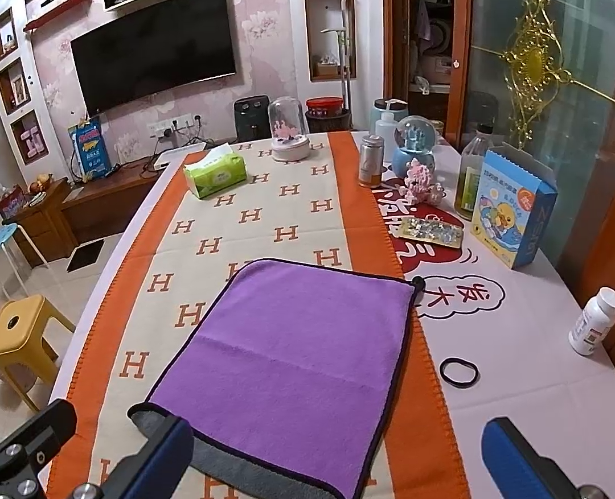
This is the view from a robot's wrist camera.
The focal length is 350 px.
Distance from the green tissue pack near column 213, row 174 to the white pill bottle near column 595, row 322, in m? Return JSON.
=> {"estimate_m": 0.807}
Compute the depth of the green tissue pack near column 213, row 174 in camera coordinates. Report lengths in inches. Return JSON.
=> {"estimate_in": 31.7}
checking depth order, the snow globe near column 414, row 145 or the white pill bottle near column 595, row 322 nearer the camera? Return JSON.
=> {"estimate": "white pill bottle"}
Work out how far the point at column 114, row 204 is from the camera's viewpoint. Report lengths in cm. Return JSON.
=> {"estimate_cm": 208.9}
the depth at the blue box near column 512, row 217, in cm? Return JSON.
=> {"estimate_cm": 49.7}
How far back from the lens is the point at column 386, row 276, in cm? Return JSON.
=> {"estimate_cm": 53.4}
